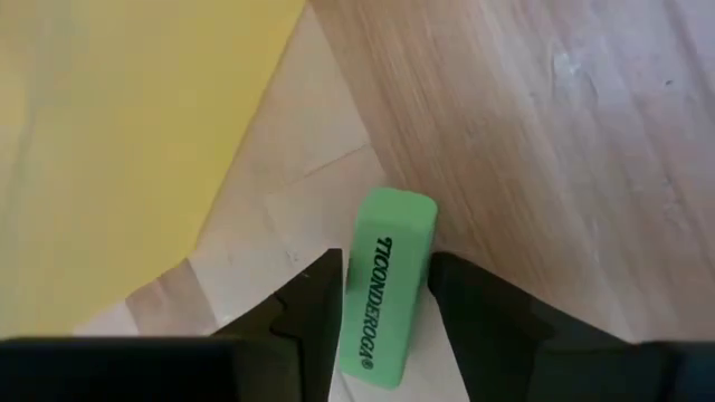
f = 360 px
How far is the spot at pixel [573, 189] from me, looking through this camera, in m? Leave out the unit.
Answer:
0.095
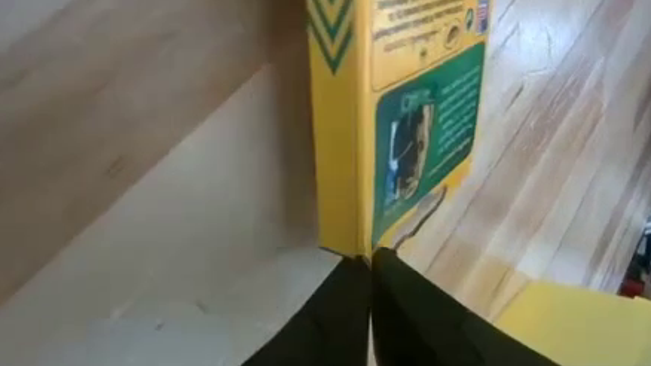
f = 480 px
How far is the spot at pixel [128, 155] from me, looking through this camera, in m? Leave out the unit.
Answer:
0.067
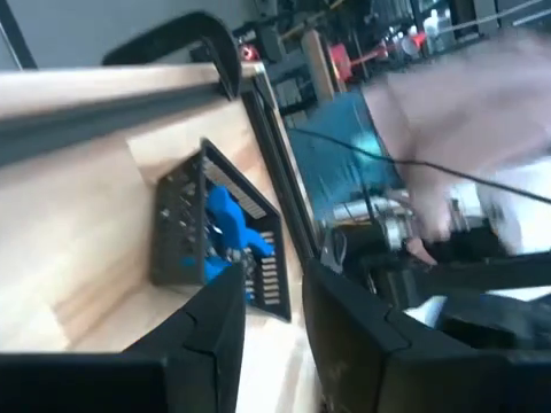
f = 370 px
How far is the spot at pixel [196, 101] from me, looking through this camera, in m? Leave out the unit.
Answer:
0.372
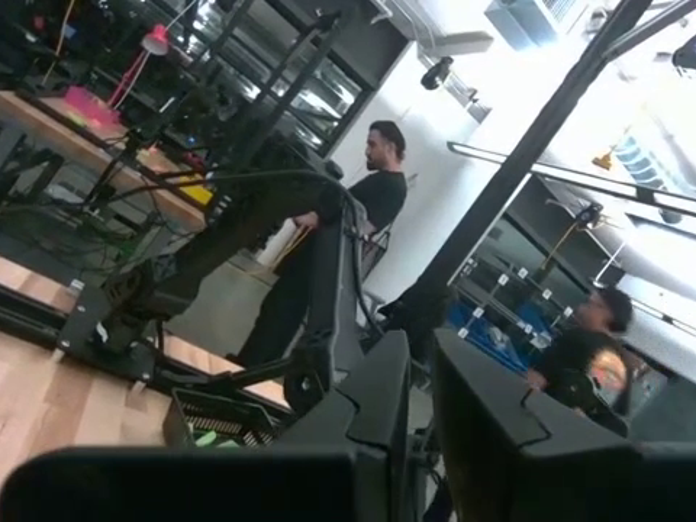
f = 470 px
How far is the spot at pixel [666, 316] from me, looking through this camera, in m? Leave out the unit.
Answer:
4.552
